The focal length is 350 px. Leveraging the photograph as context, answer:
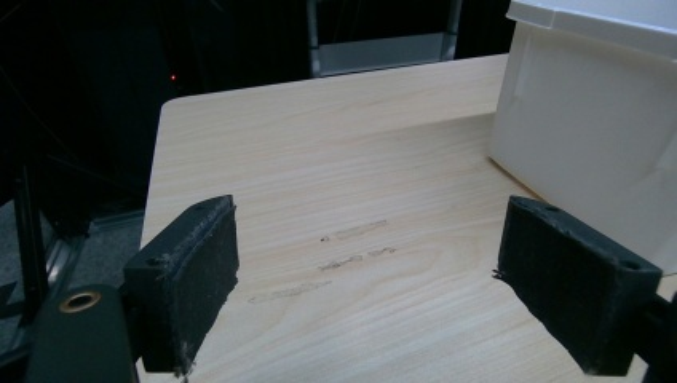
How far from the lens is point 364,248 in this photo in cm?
24.5

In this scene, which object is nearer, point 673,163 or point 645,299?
point 645,299

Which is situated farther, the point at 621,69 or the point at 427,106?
the point at 427,106

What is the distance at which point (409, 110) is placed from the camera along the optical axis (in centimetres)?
41.1

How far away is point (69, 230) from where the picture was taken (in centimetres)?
106.8

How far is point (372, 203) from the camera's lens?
28.3 cm

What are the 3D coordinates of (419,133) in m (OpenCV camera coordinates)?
(0.086, -0.063, 0.371)

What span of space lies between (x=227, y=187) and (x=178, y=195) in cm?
4.1

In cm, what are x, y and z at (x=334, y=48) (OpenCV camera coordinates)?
(-1.9, -64.1, 154.7)

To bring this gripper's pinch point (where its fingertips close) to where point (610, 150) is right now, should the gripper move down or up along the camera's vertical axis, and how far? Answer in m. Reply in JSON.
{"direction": "up", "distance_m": 0.034}

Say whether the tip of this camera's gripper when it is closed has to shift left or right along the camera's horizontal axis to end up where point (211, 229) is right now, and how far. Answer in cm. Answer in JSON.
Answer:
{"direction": "left", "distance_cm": 3.9}

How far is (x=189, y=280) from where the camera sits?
6.9 centimetres

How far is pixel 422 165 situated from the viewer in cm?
32.3

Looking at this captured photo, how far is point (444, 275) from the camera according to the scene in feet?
0.741

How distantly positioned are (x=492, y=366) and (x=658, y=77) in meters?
0.182

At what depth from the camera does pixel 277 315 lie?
0.674 feet

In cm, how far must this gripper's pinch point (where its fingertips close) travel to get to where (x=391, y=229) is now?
15.1

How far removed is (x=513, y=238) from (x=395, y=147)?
25.9 cm

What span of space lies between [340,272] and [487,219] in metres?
0.123

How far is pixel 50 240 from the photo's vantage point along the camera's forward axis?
102.9cm

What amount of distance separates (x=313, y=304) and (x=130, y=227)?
1171mm

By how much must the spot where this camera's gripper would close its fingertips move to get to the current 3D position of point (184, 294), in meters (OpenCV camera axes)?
(-0.040, 0.013, -0.046)

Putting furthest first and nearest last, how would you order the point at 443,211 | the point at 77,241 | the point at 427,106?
1. the point at 77,241
2. the point at 427,106
3. the point at 443,211

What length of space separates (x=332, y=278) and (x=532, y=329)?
4.70 inches

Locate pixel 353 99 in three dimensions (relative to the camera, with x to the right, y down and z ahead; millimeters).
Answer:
(19, -116, 438)

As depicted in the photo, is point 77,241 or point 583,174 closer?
point 583,174

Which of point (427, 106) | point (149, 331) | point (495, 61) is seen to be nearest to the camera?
point (149, 331)
